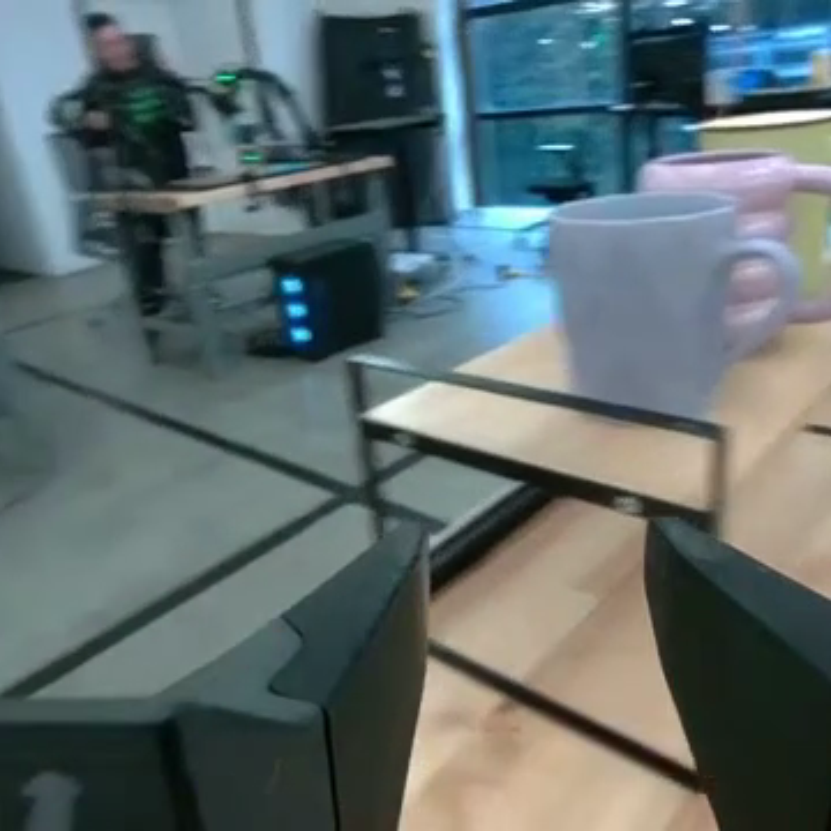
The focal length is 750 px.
the mug at 654,347 left/right from fingers: right 0.07 m
